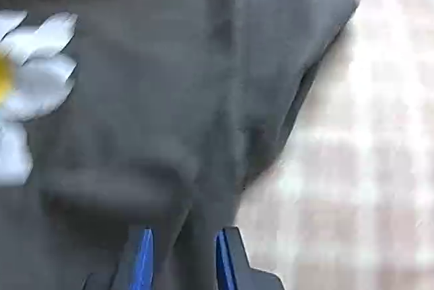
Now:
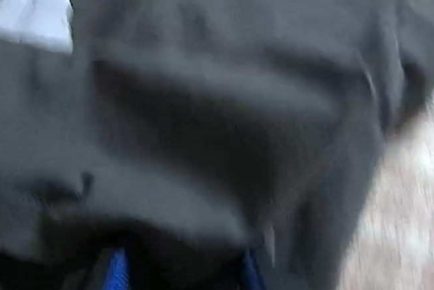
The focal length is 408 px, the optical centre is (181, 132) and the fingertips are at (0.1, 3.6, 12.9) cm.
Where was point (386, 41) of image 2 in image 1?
[228, 117]
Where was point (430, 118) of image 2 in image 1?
[290, 148]
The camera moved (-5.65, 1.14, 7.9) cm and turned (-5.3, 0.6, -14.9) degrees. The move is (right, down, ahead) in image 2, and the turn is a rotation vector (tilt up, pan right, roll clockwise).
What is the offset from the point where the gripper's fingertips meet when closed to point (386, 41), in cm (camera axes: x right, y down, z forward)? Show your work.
Same point in image 1: (228, 117)
Lens distortion: too large to triangulate
Depth by eye ≈ 14.9 cm
Right of the camera ≈ 8.4 cm
Down from the camera ≈ -3.7 cm
From the fingertips = (right, down, depth) - fingertips = (8.4, -3.7, 14.9) - (0.1, 3.6, 12.9) = (8.3, -7.3, 2.0) cm
Between the fingers? no
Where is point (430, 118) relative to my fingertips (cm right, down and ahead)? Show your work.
Same point in image 1: (290, 148)
Lens distortion: too large to triangulate
Depth by eye ≈ 17.0 cm
Right of the camera ≈ 12.0 cm
Down from the camera ≈ -0.7 cm
From the fingertips = (right, down, depth) - fingertips = (12.0, -0.7, 17.0) - (0.1, 3.6, 12.9) = (11.9, -4.3, 4.1) cm
Between the fingers? no
